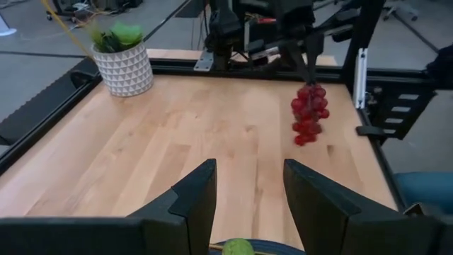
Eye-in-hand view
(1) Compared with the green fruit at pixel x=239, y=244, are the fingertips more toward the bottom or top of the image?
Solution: Top.
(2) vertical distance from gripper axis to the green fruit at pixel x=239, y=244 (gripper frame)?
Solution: 0.097 m down.
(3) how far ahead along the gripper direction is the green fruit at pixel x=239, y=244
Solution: 0.048 m.
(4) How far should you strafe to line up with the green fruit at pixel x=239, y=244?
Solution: 0.001 m left.
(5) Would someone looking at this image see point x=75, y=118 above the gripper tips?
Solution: Yes.
